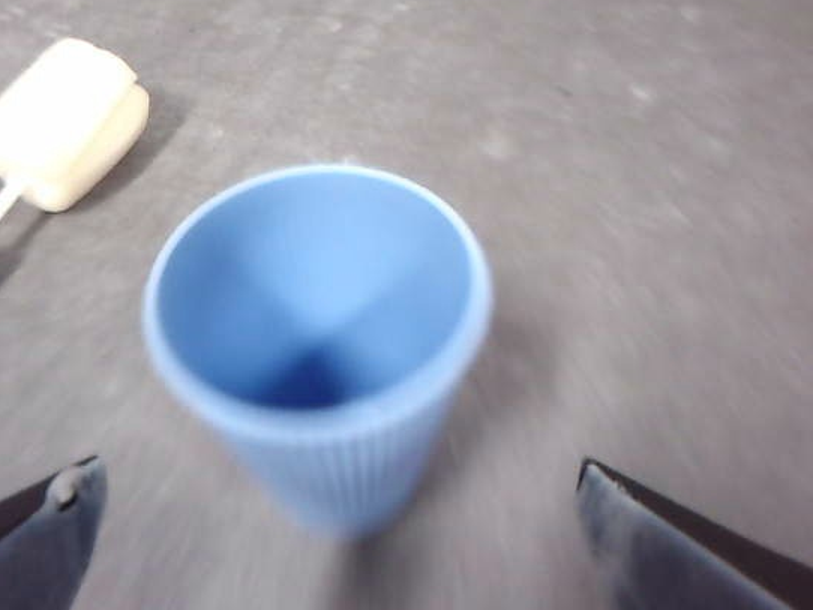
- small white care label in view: No
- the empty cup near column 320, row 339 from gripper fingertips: 3.5 in
